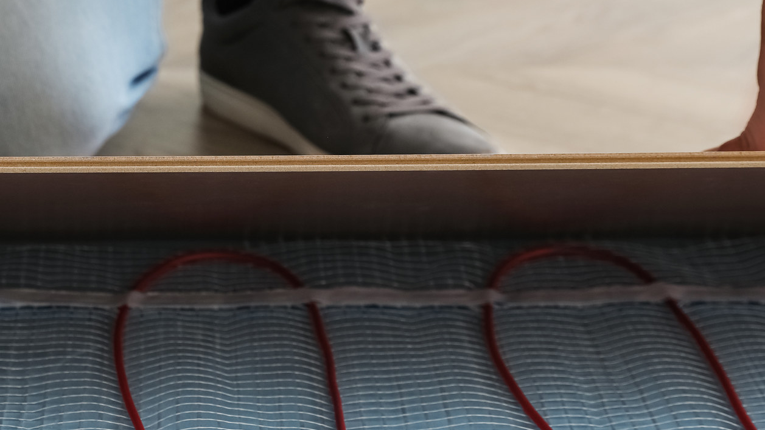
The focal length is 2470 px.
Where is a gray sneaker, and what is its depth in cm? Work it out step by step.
Location: (317, 75)
Endpoints: (200, 10), (496, 148)
Size in the image = sqrt((496 - 200)^2 + (148 - 10)^2) = 327 px
Physical size: about 20.0 cm
Depth = focal length * physical size / size in the image = 2470 * 20.0 / 327 = 151.1 cm
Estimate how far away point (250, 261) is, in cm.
126.8
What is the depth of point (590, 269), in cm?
126.3
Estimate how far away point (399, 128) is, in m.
1.43
